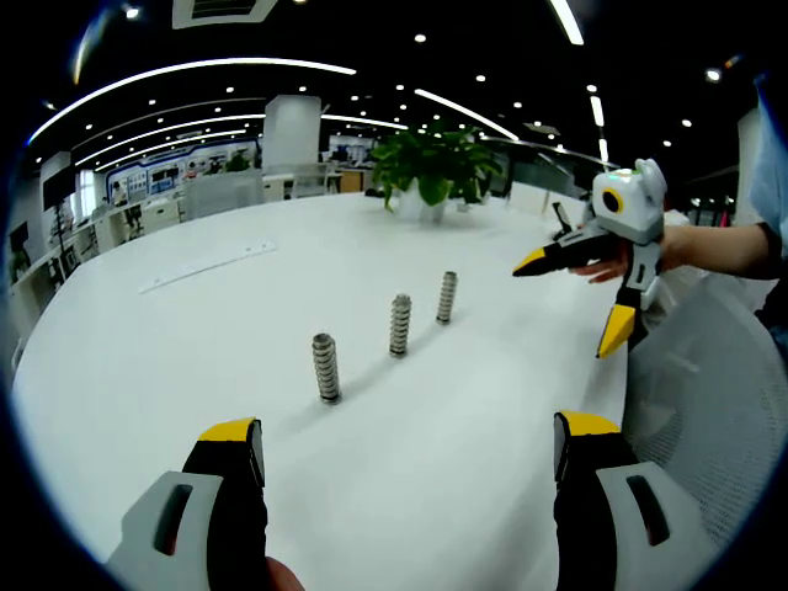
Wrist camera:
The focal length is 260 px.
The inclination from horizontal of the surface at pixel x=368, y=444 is 0 deg.
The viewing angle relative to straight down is 61 deg.
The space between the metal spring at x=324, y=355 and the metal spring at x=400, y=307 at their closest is 2.6 in.
